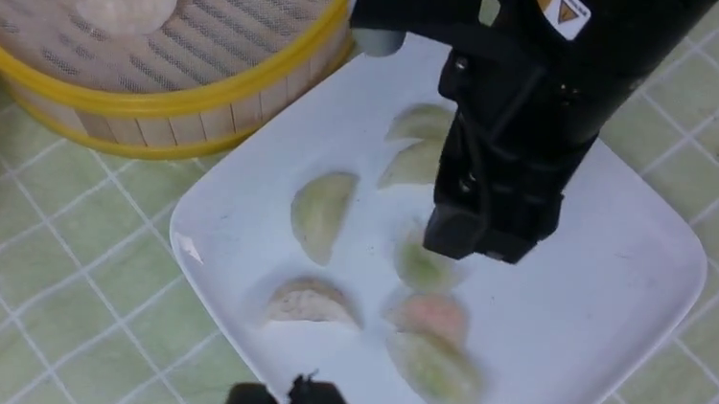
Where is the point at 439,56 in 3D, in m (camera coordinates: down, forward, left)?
(-0.089, 0.539, -0.048)

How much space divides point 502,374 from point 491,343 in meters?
0.018

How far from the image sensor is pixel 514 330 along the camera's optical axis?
1.608 ft

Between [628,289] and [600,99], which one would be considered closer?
[600,99]

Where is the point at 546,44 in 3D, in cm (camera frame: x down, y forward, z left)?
(-5.8, 33.4, -6.9)

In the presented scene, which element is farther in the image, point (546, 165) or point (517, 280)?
point (517, 280)

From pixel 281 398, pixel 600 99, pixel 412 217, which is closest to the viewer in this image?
pixel 281 398

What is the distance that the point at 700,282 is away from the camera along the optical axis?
48.3 cm

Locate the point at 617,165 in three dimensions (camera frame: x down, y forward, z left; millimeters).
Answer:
(-21, 512, -145)

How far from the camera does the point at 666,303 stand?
49.2 centimetres

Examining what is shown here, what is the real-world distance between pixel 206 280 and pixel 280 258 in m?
0.045

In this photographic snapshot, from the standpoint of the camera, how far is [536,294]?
1.635 feet

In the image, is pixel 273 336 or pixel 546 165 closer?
pixel 546 165

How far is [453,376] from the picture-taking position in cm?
45.4

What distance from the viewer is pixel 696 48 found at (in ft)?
1.856

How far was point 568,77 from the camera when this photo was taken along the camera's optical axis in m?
0.337

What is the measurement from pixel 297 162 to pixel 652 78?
22.5 cm

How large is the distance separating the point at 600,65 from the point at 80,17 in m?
0.311

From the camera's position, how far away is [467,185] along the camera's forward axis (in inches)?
14.67

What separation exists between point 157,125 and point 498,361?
22.9cm

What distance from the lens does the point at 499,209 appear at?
1.168ft

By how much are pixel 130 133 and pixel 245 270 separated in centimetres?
10.3

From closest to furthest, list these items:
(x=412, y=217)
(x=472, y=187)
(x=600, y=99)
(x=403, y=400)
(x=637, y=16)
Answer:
(x=637, y=16) → (x=600, y=99) → (x=472, y=187) → (x=403, y=400) → (x=412, y=217)
